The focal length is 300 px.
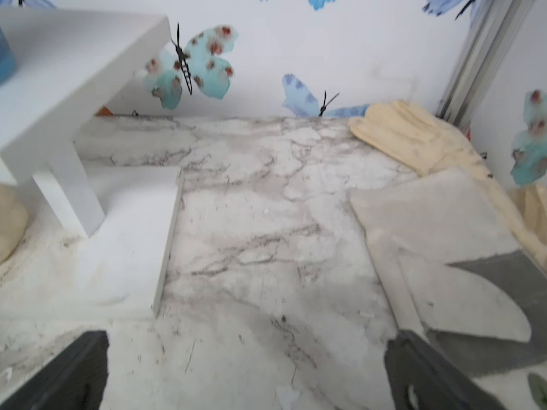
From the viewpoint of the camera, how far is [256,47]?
383 millimetres

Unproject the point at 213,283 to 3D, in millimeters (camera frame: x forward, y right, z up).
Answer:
(249, -51, -59)

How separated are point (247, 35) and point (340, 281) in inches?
11.70

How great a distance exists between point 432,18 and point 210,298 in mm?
397

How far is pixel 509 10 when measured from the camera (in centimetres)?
36.0

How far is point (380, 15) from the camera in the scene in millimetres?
371

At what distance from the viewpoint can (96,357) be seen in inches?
3.66

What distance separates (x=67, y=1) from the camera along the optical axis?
32.7 cm

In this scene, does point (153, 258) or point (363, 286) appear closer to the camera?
point (153, 258)

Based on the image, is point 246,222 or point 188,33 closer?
point 246,222

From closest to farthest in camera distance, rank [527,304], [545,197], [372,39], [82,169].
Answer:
[82,169] → [527,304] → [545,197] → [372,39]

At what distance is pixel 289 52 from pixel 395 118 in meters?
0.158

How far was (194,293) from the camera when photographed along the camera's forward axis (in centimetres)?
24.2

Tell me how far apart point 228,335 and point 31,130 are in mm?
177

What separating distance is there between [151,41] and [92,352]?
0.552 feet

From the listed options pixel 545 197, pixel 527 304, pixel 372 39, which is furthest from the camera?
pixel 372 39

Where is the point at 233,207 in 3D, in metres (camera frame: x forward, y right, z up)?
(0.303, -0.041, -0.001)

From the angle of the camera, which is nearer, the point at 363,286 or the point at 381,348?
the point at 381,348

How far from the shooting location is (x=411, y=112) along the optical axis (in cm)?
41.1

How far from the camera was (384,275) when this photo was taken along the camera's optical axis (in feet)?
0.864

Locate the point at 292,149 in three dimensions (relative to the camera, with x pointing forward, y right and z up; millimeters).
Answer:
(372, 22, 64)

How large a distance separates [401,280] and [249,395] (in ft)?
0.462

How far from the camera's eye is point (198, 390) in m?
0.201
